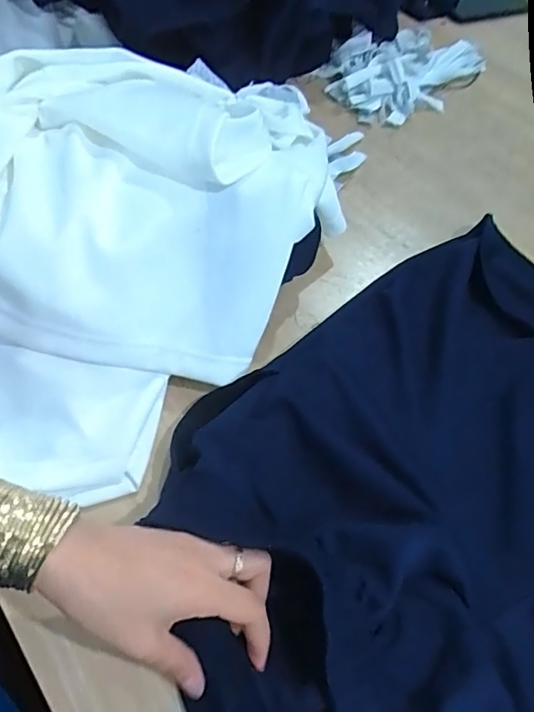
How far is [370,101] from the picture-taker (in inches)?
25.90

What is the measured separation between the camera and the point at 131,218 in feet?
1.235

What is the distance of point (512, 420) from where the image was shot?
41.8 centimetres

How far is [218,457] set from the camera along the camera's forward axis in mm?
365

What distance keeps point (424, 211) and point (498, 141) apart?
177 mm

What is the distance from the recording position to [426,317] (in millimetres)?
469

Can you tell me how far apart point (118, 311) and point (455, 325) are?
28.8 cm

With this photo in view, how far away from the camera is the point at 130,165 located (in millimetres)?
391

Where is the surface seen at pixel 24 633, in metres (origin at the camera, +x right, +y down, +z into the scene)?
(-0.154, 0.175, 0.333)

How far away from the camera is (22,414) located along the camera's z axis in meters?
0.396

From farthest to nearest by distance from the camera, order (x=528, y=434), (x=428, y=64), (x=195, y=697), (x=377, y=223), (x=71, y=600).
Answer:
(x=428, y=64), (x=377, y=223), (x=528, y=434), (x=195, y=697), (x=71, y=600)

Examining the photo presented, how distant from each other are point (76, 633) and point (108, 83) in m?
0.400

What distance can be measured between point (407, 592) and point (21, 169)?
1.322 ft

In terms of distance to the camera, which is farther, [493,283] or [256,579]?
[493,283]

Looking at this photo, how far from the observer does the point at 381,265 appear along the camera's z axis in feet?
1.748

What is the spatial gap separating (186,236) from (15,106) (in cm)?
16.2

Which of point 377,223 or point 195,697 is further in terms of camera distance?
point 377,223

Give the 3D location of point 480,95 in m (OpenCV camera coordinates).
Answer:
(0.282, -0.345, 0.696)

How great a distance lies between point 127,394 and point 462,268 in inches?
12.84

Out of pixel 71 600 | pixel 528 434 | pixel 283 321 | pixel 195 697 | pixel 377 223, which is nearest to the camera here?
pixel 71 600

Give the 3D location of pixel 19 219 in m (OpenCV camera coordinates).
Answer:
(-0.174, -0.096, 0.369)

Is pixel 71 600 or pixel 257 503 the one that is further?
pixel 257 503

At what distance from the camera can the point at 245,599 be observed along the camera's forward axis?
1.004 ft
